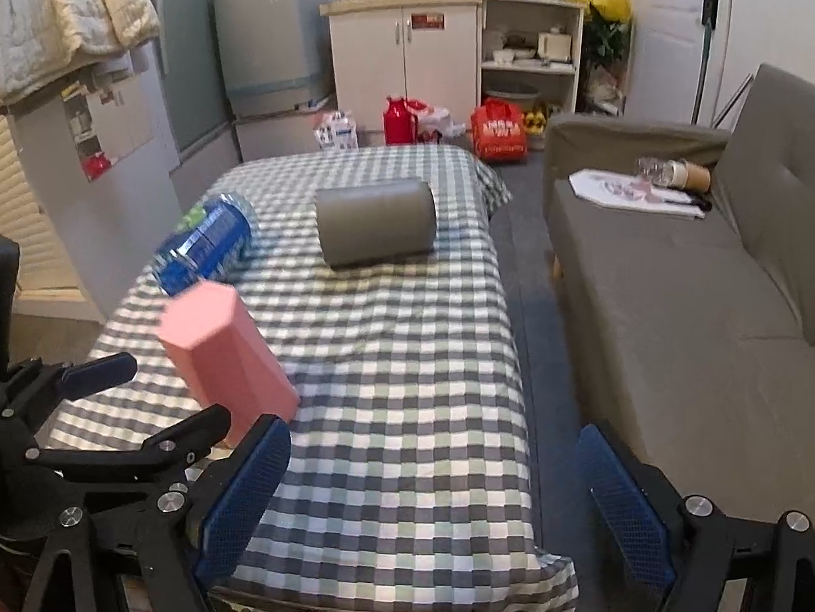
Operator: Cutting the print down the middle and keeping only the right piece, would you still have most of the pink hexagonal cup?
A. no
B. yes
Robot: A.
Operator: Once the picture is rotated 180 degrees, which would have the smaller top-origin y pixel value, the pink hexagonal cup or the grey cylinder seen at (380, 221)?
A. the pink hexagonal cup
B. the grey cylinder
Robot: A.
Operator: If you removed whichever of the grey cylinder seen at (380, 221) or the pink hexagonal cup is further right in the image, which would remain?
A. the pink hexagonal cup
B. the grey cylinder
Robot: A.
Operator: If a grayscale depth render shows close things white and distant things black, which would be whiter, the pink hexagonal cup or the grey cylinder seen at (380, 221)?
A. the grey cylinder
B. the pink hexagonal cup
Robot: B.
